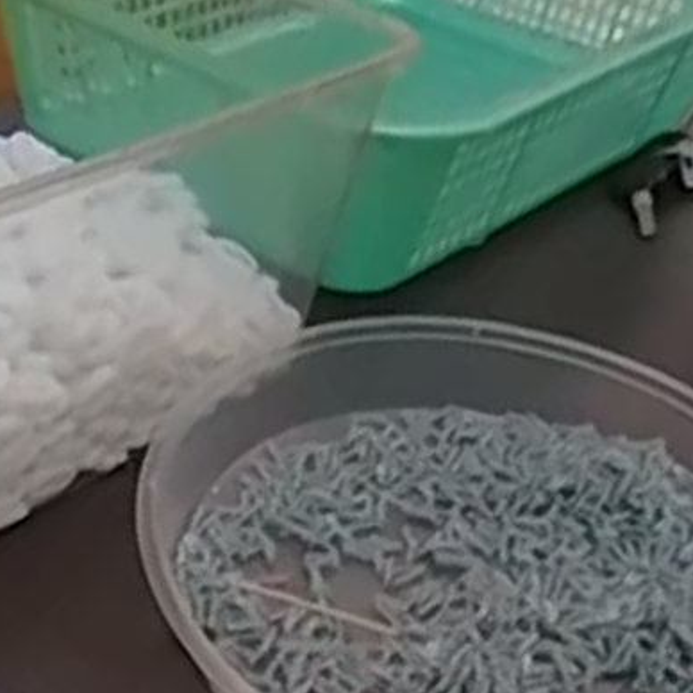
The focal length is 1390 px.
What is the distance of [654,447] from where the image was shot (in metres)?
0.538

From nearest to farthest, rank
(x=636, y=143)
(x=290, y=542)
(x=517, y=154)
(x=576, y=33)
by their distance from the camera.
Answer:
(x=290, y=542) < (x=517, y=154) < (x=636, y=143) < (x=576, y=33)

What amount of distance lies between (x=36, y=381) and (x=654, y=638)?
0.718 ft

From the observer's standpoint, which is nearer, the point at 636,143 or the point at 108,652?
the point at 108,652

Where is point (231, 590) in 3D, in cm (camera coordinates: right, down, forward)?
(-3.8, 8.0, 45.2)

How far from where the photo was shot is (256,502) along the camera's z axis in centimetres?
49.3

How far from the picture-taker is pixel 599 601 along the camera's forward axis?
0.468m

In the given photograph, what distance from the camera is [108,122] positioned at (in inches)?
26.18

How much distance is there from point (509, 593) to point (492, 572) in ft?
0.035

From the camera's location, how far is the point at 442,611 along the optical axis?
0.464m

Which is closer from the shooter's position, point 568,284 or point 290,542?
point 290,542

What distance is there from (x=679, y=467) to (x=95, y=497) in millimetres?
217

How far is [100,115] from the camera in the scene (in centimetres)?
66.4

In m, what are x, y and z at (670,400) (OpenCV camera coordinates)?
(0.123, 0.021, 0.542)

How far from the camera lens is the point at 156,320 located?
1.592ft

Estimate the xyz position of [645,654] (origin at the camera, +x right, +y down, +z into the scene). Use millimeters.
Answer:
(97, 100, 456)

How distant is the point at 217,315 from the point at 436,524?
11.0cm

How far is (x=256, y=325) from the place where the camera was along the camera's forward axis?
0.538 m

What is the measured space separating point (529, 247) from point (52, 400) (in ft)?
1.049

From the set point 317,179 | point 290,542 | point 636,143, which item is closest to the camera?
point 290,542

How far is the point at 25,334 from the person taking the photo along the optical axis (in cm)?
45.9

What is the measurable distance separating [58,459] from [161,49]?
0.667 ft

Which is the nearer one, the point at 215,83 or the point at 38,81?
the point at 215,83
